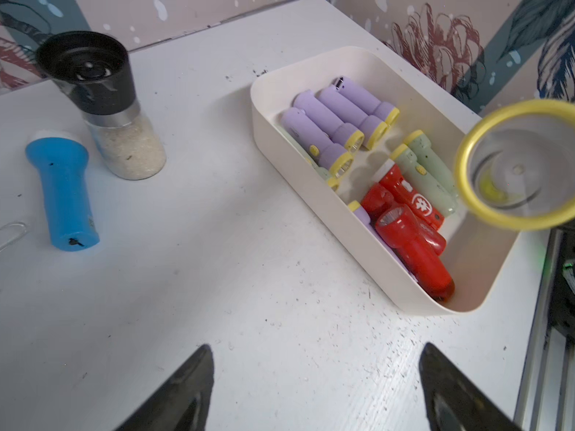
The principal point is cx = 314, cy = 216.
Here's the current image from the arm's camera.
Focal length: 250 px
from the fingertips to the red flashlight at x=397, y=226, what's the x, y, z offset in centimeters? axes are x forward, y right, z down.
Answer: 19.0, 9.6, -3.6
